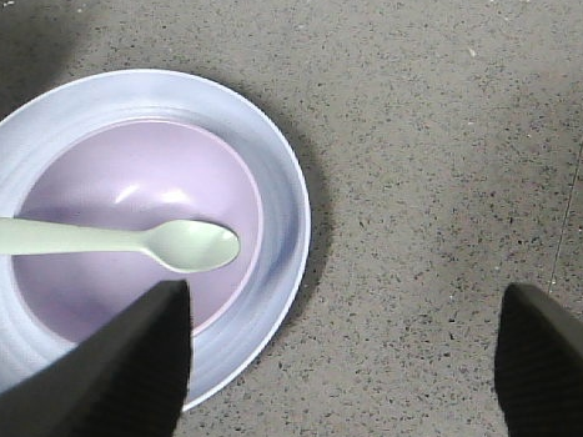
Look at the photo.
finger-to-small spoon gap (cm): 26.4
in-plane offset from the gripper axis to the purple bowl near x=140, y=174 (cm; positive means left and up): (12.7, -6.7)
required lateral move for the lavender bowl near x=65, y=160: left
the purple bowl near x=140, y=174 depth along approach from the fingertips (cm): 25.8
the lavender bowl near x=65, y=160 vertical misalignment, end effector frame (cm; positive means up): -5.0
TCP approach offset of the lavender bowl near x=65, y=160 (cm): 23.5
